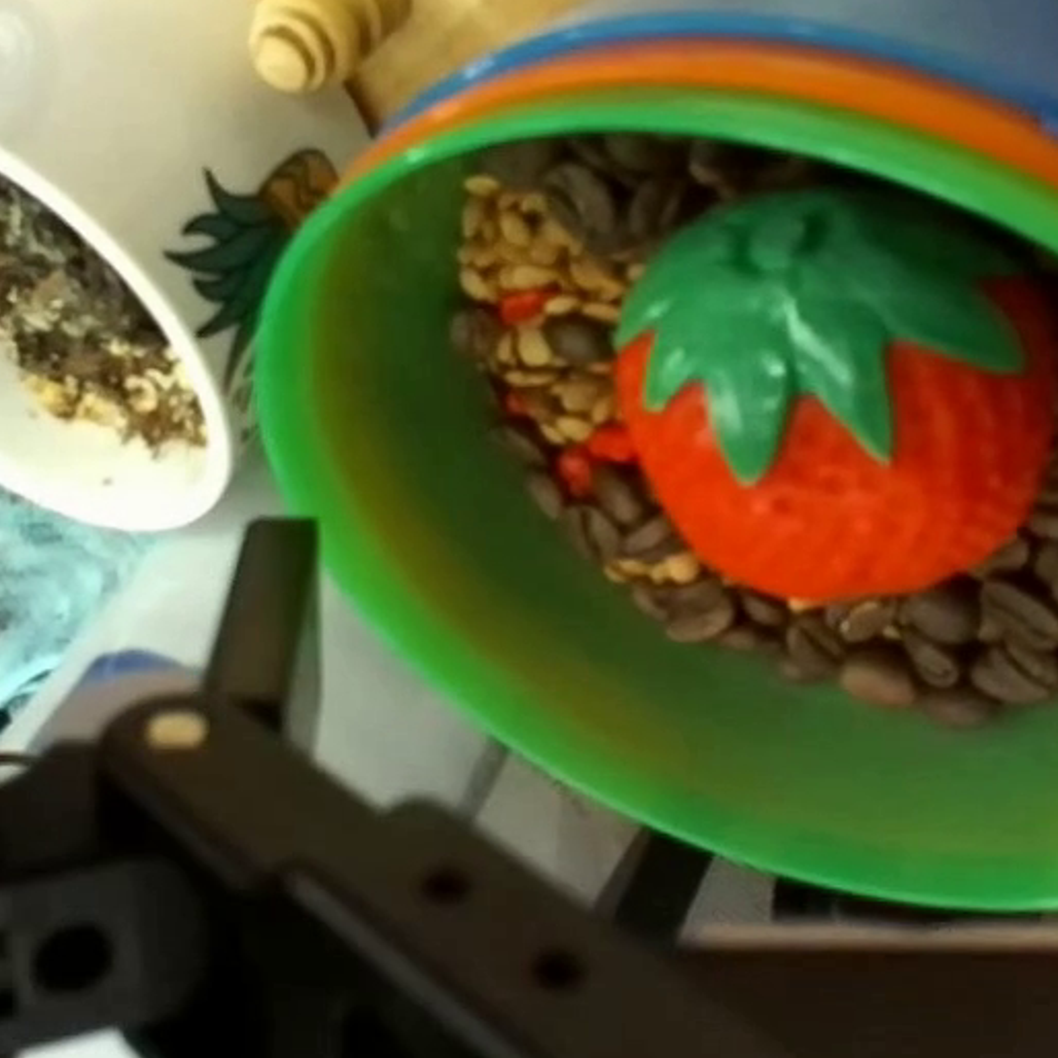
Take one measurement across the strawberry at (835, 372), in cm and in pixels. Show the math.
Real size ≈ 4.3 cm
Edges: (835, 190), (835, 600)
Size in the image = 600 - 190 = 410 px
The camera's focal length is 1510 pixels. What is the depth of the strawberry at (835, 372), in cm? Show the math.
Distance from the camera = focal length · real size / size in the image = 1510 · 4.3 / 410 = 15.8 cm
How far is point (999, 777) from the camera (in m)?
0.19
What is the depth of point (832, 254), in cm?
14.7
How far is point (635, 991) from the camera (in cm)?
8.1
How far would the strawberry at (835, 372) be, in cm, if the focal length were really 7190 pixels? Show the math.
Distance from the camera = focal length · real size / size in the image = 7190 · 4.3 / 410 = 75.4 cm
